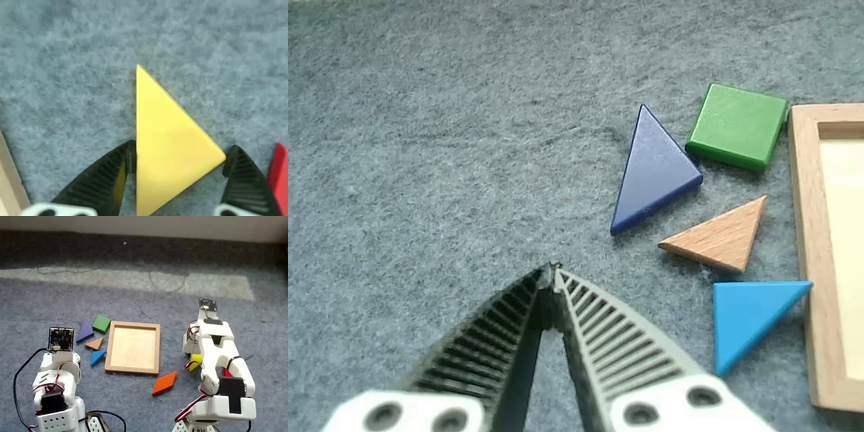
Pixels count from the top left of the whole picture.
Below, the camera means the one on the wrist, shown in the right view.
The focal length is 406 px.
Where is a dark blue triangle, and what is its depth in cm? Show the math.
Position in the image: (654, 176)
Edge pixels: (625, 169), (696, 187)
Span in the image = √((696 - 625)² + (187 - 169)²) = 73 px
Physical span ≈ 3.1 cm
Distance = focal length × physical span / span in the image = 406 × 3.1 / 73 = 17.2 cm
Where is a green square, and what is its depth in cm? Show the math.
Position in the image: (735, 124)
Edge pixels: (726, 164), (747, 90)
Span in the image = √((747 - 726)² + (164 - 90)²) = 77 px
Physical span ≈ 3.5 cm
Distance = focal length × physical span / span in the image = 406 × 3.5 / 77 = 18.5 cm
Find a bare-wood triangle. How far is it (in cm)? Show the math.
Position in the image: (725, 238)
Edge pixels: (711, 219), (734, 271)
Span in the image = √((734 - 711)² + (271 - 219)²) = 57 px
Physical span ≈ 2.2 cm
Distance = focal length × physical span / span in the image = 406 × 2.2 / 57 = 15.7 cm
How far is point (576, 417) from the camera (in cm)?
15.5
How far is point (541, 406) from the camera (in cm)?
15.9
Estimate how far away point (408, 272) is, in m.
0.193
